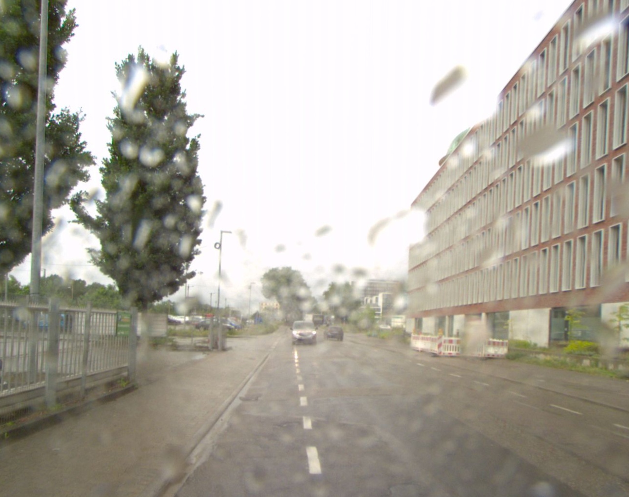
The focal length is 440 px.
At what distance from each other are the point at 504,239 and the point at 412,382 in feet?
88.5

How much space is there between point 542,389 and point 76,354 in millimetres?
12779

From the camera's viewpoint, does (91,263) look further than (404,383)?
Yes

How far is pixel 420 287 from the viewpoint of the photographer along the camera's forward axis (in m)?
64.6

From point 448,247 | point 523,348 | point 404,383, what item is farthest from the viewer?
point 448,247

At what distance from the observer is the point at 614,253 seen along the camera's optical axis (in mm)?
23214

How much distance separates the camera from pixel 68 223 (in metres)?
20.1

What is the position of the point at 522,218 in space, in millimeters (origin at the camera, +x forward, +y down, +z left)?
(34510, -1950, -15247)

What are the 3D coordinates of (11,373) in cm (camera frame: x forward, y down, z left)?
(543, 163, 400)

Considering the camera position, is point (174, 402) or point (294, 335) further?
point (294, 335)

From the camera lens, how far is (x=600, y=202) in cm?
2504

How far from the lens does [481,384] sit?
46.5 ft

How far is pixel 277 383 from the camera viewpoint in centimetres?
1241

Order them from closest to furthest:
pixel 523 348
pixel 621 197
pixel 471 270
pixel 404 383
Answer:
pixel 404 383 → pixel 621 197 → pixel 523 348 → pixel 471 270

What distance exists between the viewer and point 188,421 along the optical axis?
7.05 m

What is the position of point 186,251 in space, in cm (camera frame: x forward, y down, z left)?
(2130, 23, 622)

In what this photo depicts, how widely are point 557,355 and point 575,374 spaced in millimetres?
4031

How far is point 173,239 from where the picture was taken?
21021 mm

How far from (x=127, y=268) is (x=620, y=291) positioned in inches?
931

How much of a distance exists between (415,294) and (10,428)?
6486cm

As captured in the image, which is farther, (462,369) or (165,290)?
(165,290)

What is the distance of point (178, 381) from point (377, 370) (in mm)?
7681

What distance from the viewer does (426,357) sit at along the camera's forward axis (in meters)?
26.5
